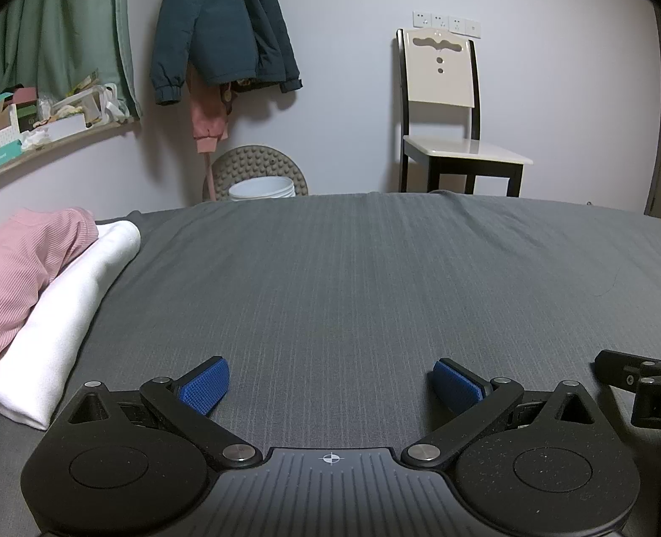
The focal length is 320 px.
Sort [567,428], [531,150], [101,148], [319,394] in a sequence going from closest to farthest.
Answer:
1. [567,428]
2. [319,394]
3. [101,148]
4. [531,150]

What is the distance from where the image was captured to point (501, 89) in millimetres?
1276

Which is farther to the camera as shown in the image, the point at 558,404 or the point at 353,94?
the point at 353,94

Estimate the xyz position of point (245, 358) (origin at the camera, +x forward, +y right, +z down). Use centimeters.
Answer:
(15.9, -4.5, 4.7)

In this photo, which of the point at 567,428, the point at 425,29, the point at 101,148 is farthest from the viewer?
the point at 425,29

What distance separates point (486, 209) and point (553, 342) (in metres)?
0.20

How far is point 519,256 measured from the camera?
0.24 metres

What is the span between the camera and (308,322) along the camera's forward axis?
0.597 ft

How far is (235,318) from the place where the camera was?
187 mm

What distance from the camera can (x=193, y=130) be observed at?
1034mm

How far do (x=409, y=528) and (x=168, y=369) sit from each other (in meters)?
0.15

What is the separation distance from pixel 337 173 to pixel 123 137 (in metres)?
0.99

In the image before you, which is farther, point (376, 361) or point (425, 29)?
point (425, 29)

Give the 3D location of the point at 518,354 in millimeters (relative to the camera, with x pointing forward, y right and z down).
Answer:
(148, 102, 45)

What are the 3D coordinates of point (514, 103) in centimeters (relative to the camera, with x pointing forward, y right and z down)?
(130.7, 95.2, -87.0)

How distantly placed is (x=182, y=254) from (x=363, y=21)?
1.45 meters

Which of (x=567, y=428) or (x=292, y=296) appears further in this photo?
(x=292, y=296)

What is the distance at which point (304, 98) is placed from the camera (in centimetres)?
133.4

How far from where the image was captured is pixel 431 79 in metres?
1.22

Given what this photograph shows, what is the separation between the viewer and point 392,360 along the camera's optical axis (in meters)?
0.15

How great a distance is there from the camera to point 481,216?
0.30 meters

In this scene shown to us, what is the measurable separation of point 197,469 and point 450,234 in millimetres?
264

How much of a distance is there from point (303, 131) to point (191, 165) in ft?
1.85
